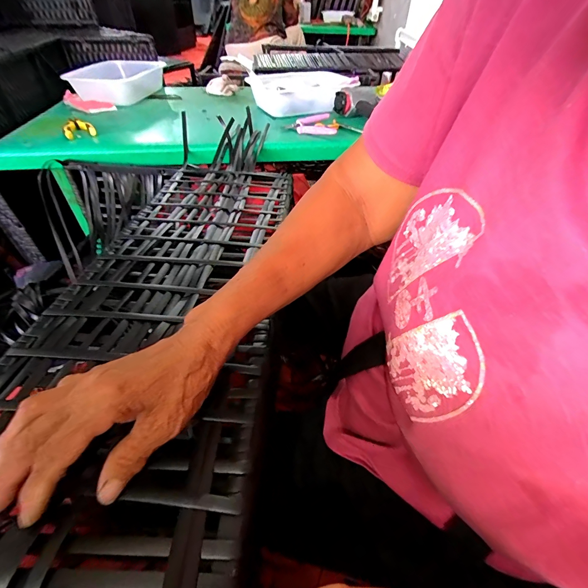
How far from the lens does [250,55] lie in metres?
2.18

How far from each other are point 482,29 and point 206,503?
322 mm

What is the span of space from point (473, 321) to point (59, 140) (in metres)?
0.85

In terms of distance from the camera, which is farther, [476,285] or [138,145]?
[138,145]

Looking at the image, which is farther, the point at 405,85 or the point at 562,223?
the point at 405,85

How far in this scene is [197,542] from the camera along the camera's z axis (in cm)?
18.7

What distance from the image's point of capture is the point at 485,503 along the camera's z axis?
188mm

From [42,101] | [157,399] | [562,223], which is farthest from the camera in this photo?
[42,101]

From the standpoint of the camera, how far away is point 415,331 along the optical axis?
0.672ft

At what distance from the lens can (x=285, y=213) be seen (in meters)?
0.54

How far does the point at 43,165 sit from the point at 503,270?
2.789ft

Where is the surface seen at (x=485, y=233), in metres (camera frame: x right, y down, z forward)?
(0.094, -0.030, 0.154)

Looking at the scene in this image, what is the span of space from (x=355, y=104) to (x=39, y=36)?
2.738 feet

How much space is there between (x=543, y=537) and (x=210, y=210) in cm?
52.2

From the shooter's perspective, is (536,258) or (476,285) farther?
(476,285)

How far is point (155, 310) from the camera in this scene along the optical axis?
335 millimetres

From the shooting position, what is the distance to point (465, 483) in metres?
0.19

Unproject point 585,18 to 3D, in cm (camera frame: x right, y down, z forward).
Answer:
(11.9, -11.2, 12.8)

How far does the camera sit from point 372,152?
10.44 inches

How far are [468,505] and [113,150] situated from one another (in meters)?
0.83

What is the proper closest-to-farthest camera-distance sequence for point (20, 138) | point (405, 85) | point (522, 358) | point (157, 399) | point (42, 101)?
1. point (522, 358)
2. point (157, 399)
3. point (405, 85)
4. point (20, 138)
5. point (42, 101)

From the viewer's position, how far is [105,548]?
0.18 metres

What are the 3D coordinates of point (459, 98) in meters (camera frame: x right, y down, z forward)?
(0.101, -0.120, 0.192)
